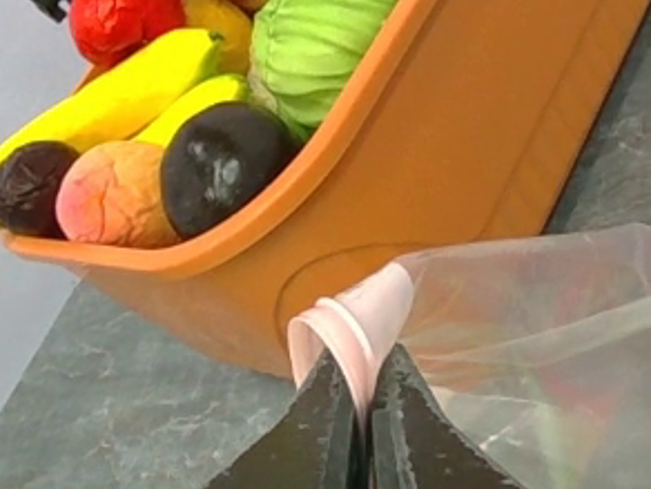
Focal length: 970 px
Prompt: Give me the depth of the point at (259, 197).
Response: It's roughly 14.3 inches from the lens.

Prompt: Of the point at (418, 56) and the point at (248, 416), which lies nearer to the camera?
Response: The point at (418, 56), by the look of it.

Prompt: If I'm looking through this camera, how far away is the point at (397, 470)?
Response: Around 3.7 inches.

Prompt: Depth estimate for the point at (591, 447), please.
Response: About 15.9 inches.

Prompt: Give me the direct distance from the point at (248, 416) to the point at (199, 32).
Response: About 9.0 inches, straight-line.

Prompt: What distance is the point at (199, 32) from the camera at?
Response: The point at (199, 32) sits about 18.6 inches away.

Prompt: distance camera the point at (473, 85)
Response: 16.6 inches, roughly.

